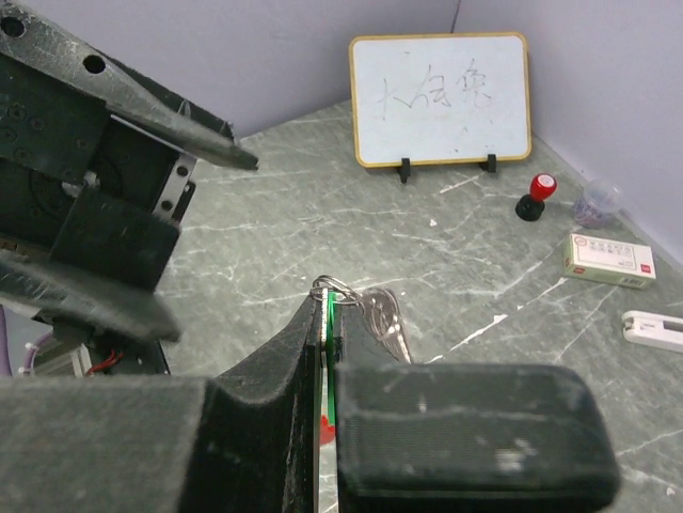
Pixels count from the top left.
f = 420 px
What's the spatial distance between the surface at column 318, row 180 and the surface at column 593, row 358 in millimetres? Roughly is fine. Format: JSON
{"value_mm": 485}
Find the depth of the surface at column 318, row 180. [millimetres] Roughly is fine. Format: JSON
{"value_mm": 709}
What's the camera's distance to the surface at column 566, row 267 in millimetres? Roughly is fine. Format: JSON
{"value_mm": 617}
